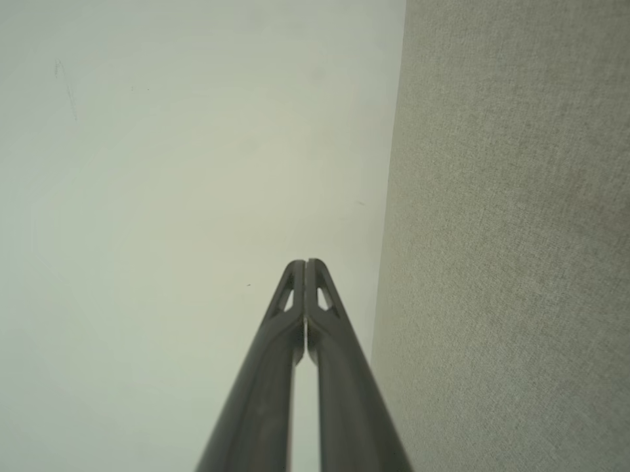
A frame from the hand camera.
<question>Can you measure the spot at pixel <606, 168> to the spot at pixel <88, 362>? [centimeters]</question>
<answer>107.9</answer>
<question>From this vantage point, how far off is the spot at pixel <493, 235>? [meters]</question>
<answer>0.207</answer>
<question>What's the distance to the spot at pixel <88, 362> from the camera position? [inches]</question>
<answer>33.2</answer>
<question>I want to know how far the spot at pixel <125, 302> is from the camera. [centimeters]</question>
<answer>75.4</answer>
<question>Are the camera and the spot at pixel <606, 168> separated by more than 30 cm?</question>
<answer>Nope.</answer>
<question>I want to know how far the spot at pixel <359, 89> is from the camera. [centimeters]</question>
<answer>55.2</answer>
